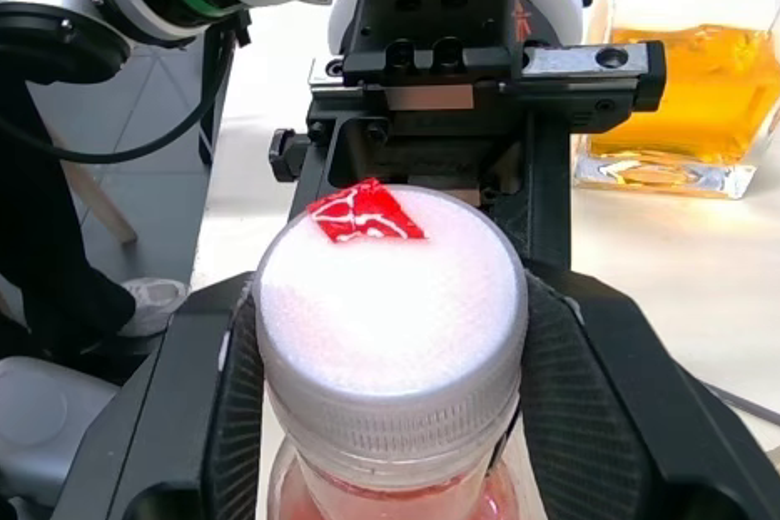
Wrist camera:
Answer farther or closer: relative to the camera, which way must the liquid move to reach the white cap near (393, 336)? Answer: closer
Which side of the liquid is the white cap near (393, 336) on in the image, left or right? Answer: left
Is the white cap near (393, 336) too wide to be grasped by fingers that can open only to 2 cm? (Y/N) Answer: Y
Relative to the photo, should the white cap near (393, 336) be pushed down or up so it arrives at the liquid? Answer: up
